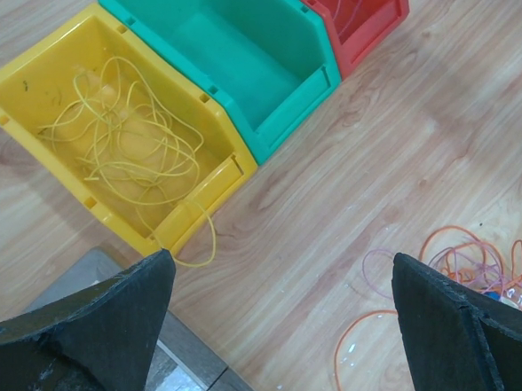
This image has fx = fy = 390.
**which way does the yellow bin at (25,95) need to move to get to the red bin at (354,18)? left or right?**
Right.

**Is the yellow bin at (25,95) narrow enough for gripper fingers that max out at 6 inches? Yes or no?**
Yes.

**Starting from the yellow bin at (25,95), which way in the image do you go to reach the red bin at (354,18): up or down?**
Up.

